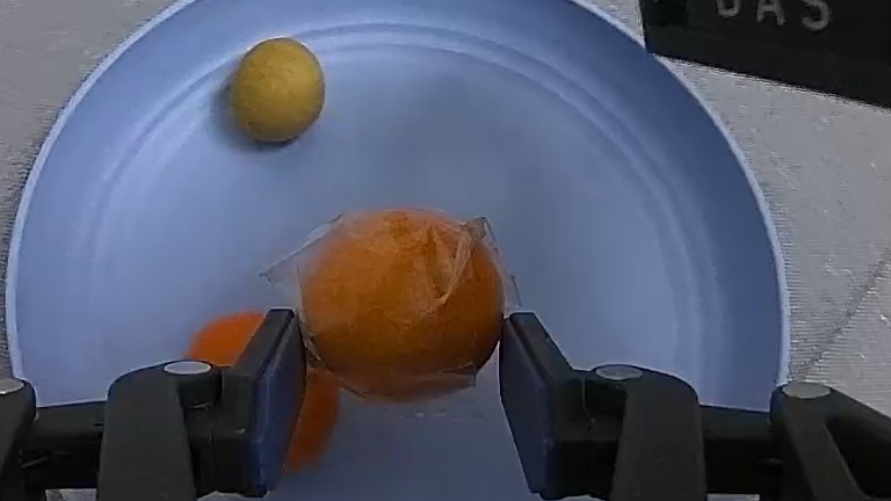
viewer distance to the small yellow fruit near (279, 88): 0.233 meters
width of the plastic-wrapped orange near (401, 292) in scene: 0.035 meters
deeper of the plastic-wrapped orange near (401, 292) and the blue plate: the blue plate
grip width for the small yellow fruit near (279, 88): 0.028 meters
